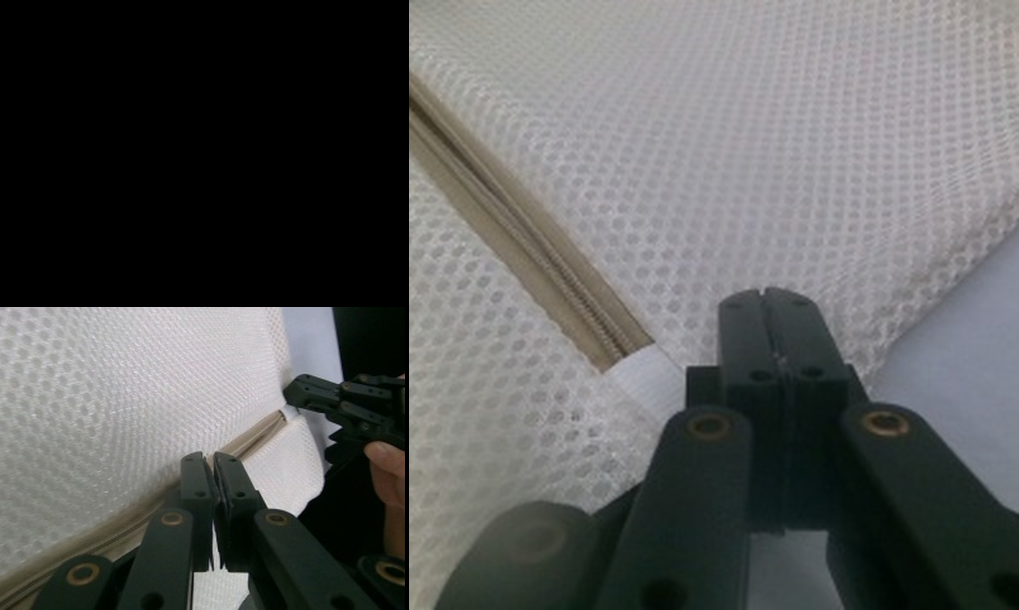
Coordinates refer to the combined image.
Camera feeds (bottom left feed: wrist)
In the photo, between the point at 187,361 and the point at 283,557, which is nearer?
the point at 283,557

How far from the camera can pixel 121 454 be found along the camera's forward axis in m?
0.12

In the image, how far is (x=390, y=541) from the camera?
1.087ft

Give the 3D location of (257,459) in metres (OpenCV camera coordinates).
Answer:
(0.036, 0.000, 0.185)

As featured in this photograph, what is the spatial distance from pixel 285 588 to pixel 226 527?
0.094ft

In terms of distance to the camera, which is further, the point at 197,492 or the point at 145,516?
the point at 145,516

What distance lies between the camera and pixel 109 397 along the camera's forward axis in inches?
4.43

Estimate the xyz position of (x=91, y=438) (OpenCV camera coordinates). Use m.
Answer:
(-0.044, -0.008, 0.106)

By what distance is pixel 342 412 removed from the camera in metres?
0.23

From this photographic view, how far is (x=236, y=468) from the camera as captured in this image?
0.320 feet

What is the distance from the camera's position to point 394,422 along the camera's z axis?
238 mm

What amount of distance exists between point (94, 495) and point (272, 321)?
19.6 centimetres

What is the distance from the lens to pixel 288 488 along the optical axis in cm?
21.8

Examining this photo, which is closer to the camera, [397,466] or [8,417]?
[8,417]

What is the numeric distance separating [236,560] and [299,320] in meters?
0.30

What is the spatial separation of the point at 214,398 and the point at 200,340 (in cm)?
3.4

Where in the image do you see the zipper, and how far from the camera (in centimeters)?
(136, 522), 10.2 centimeters

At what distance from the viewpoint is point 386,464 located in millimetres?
239
